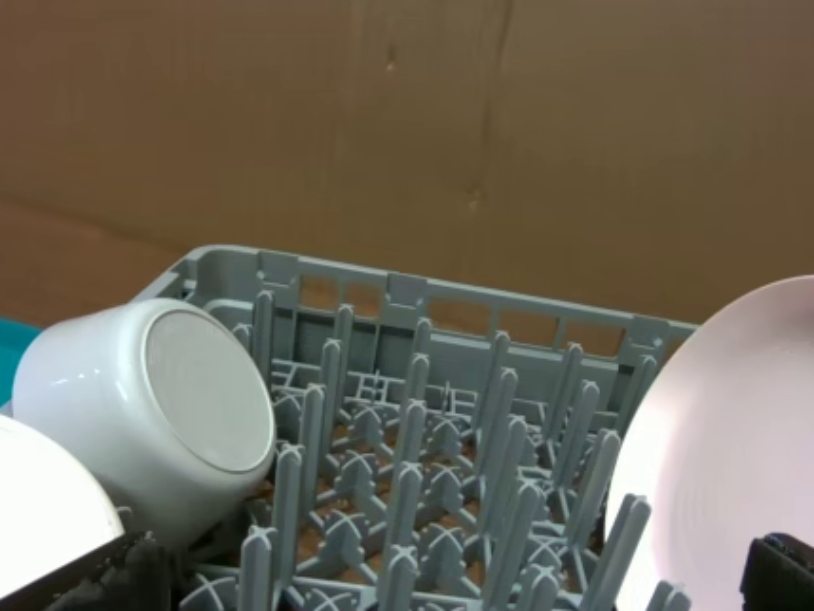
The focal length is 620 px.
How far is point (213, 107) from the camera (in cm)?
63.3
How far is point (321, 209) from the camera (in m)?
0.64
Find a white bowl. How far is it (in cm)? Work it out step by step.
Position in the image: (139, 382)
Edges: (64, 323), (251, 490)
Apparent span = √((251 − 64)² + (490 − 323)²) = 251 px
Real span ≈ 10.5 cm
Distance = focal length × real span / apparent span = 620 × 10.5 / 251 = 25.9 cm
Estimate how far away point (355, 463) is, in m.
0.36
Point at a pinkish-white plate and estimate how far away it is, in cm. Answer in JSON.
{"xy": [795, 435], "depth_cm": 28.4}
